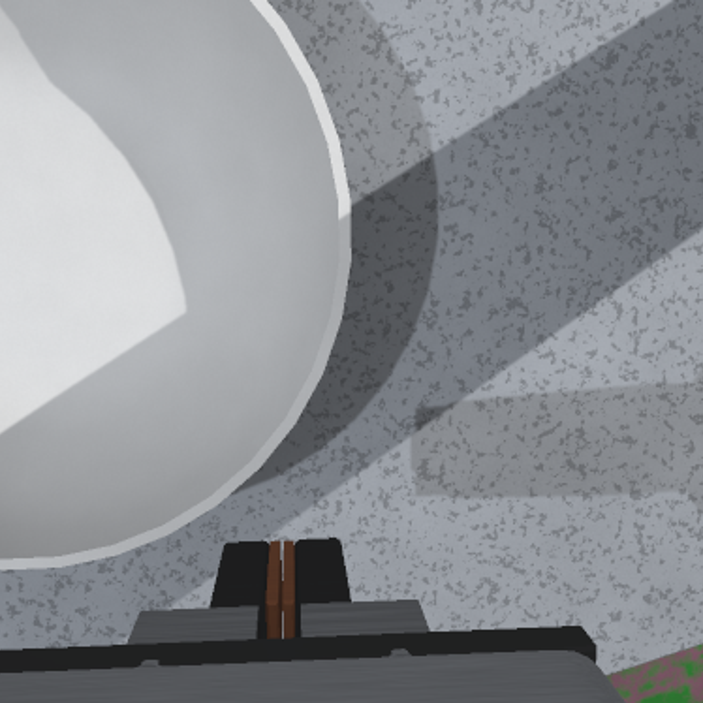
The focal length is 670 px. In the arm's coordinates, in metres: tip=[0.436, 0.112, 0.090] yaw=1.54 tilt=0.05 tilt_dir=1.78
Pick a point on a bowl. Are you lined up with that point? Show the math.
Bowl: pixel (64, 267)
Where the gripper would land: (274, 462)
Gap right in the picture ≈ -0.060 m
Gap up in the picture ≈ 0.065 m
Picture right, in the arm's axes = (cos(yaw), sin(yaw)) = (cos(1.54), sin(1.54)) = (0.031, 1.000)
Picture up, in the arm's axes = (-sin(yaw), cos(yaw)) = (-1.000, 0.031)
Move = gap right * picture right + gap up * picture up = -0.060 * (0.031, 1.000) + 0.065 * (-1.000, 0.031) = (-0.067, -0.058) m
New position = tip + move = (0.436, 0.112) + (-0.067, -0.058) = (0.369, 0.054) m
Length of the move = sqrt((-0.067)^2 + (-0.058)^2) = 0.089 m
Lined up (within 0.02 m)? 0.089 >= 0.02, so no
